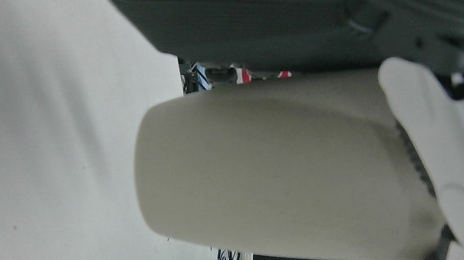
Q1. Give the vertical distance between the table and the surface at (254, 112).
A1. About 0.181 m.

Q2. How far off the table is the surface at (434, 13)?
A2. About 0.220 m.

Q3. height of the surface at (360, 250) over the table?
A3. About 0.214 m.

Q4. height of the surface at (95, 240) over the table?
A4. About 0.000 m.

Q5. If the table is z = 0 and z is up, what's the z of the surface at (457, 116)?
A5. About 0.228 m.

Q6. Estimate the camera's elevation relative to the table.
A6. About 0.204 m.

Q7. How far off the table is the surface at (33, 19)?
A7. About 0.000 m.

